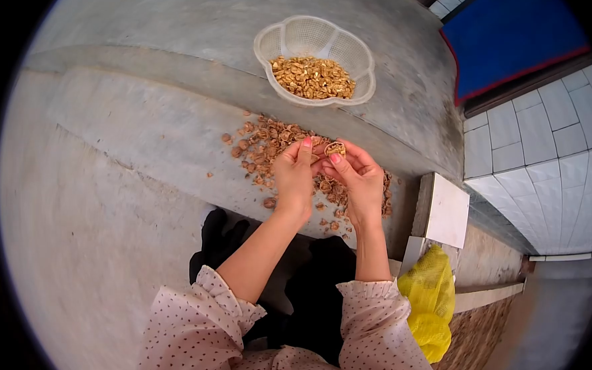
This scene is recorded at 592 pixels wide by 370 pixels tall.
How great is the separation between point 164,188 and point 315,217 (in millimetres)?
550

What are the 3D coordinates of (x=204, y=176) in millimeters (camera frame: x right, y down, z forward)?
(-267, -25, 554)

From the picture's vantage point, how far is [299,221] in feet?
0.89

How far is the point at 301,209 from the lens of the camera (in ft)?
0.87

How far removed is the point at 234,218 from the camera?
1.996 ft

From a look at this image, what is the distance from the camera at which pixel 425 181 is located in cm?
58.4

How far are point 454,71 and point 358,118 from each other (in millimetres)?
755

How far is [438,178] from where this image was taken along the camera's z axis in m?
0.54

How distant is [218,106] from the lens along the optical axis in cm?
57.1

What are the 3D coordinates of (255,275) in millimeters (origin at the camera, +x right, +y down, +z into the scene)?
(-52, 113, 237)

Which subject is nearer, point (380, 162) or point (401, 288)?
point (401, 288)

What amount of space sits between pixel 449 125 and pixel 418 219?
1.196 feet

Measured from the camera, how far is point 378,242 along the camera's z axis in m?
0.28

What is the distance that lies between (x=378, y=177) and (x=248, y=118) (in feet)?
1.48

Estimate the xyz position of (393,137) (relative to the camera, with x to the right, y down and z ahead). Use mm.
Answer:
(253, -125, 486)

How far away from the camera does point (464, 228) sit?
1.862 feet

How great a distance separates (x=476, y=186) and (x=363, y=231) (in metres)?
0.64

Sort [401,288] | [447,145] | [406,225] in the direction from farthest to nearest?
[406,225] > [447,145] > [401,288]

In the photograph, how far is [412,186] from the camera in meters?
0.70

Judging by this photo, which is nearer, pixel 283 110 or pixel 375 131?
pixel 375 131

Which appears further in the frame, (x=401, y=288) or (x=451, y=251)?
(x=451, y=251)

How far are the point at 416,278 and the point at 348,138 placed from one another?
45.9 cm

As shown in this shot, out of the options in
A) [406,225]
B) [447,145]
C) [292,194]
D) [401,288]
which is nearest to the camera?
[292,194]
